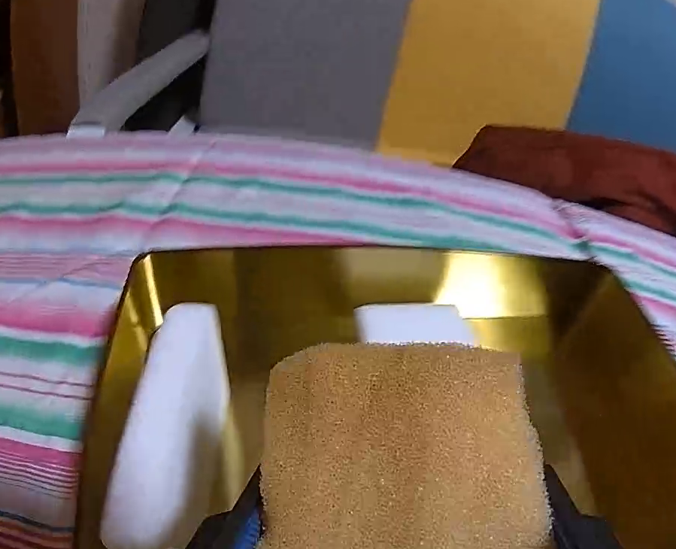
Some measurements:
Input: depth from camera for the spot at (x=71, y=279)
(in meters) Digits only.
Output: 0.263
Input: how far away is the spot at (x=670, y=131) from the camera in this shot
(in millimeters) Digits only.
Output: 851
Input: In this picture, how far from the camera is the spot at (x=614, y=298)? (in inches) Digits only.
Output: 9.6
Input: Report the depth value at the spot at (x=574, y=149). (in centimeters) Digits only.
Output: 57.5
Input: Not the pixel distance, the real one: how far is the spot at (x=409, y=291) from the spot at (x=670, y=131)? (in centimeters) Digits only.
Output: 100.8
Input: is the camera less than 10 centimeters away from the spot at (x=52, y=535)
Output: No
